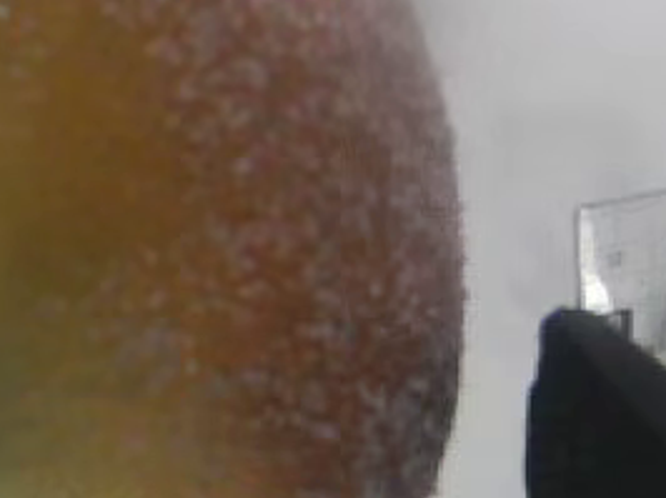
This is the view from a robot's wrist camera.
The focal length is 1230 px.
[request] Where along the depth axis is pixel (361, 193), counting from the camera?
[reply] 10.9 centimeters
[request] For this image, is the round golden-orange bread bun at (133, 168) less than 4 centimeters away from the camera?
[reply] nope
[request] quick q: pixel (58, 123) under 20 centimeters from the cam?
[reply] yep
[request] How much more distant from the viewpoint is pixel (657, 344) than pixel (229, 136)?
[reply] 8.8 centimeters
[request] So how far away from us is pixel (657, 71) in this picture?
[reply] 17.4 centimeters
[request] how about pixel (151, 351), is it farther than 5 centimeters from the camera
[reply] yep
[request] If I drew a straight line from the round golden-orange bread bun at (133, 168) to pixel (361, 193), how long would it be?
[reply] 2.1 centimeters
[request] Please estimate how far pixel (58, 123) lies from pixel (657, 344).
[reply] 11.7 centimeters
